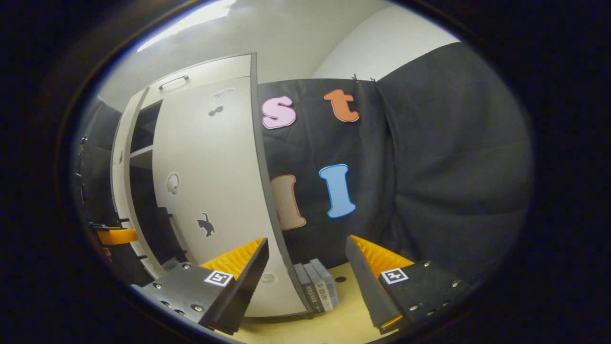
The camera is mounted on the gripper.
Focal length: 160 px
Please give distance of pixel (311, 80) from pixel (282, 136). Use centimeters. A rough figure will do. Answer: ~51 centimeters
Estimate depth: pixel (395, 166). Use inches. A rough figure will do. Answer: ~31 inches
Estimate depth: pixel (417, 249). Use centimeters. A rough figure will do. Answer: ~60 centimeters
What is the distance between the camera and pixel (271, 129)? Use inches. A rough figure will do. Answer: ~29 inches
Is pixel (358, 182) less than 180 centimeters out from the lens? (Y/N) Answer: Y
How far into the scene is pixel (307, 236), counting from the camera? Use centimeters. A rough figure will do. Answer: ~71 centimeters
